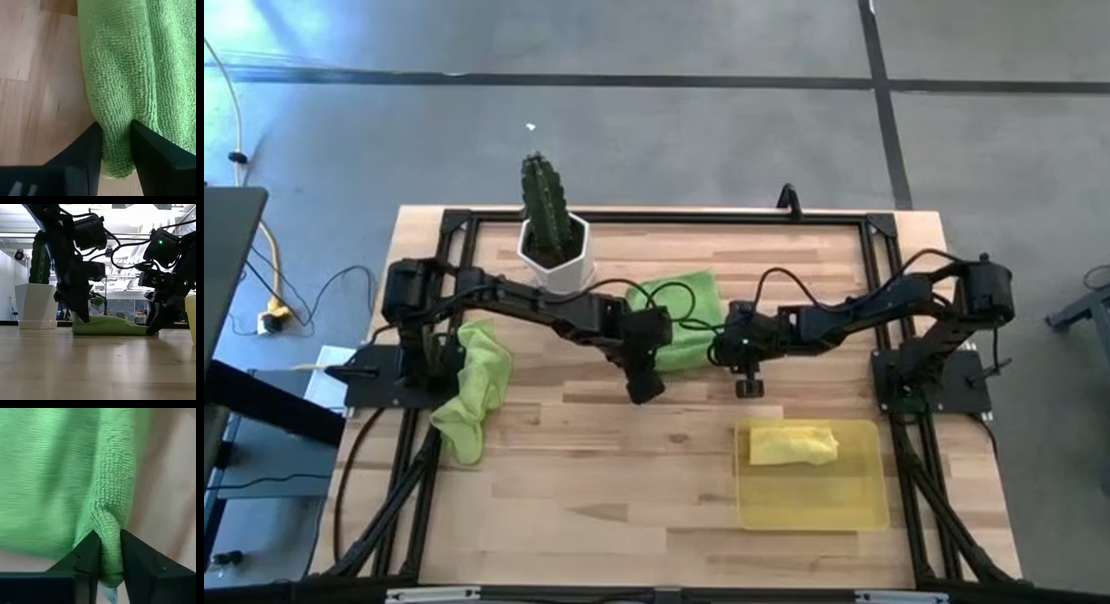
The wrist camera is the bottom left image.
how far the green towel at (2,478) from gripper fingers That's about 8.4 centimetres.
